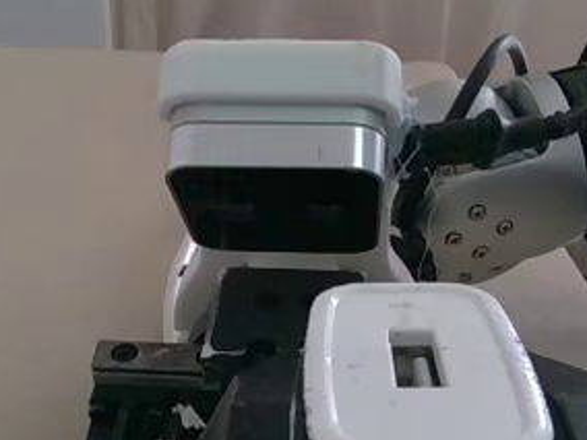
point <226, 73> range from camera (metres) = 0.153
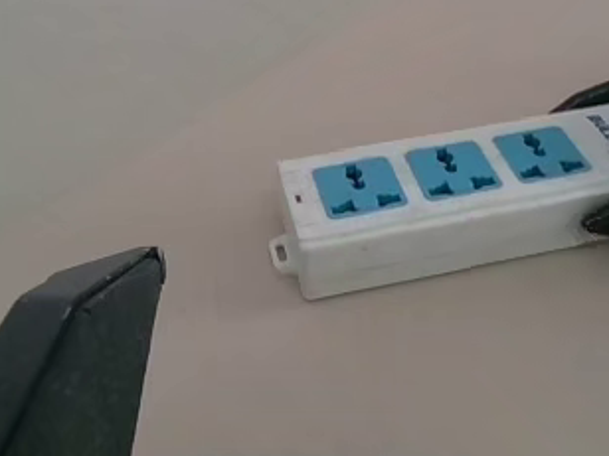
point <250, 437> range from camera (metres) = 0.281
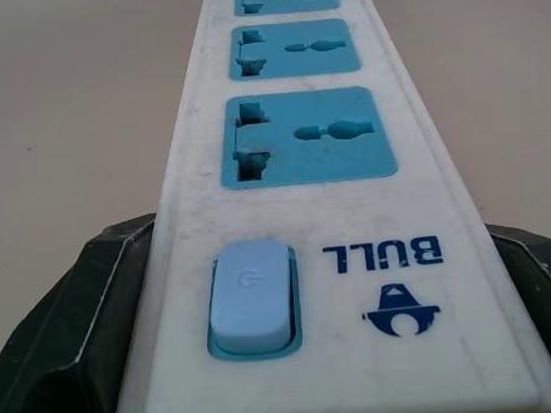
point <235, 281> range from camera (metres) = 0.069
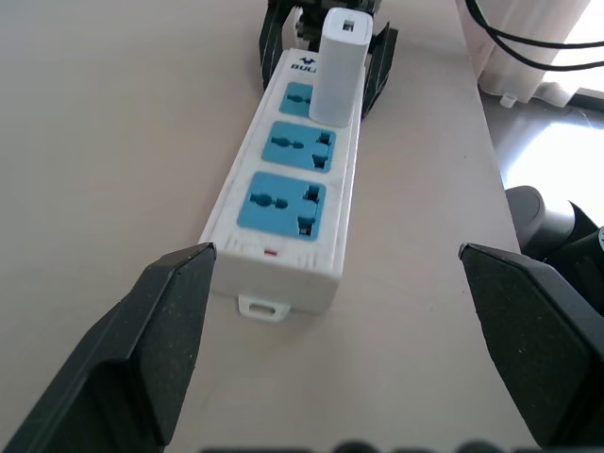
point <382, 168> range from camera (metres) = 0.234
